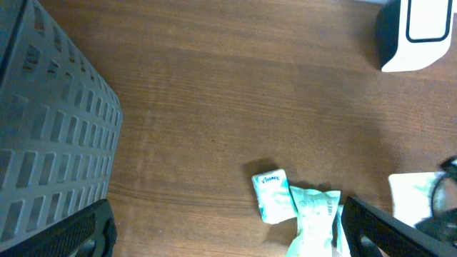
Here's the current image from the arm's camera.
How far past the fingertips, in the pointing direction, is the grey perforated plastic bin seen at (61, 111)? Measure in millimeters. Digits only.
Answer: 121
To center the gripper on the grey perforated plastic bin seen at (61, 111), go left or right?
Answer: left
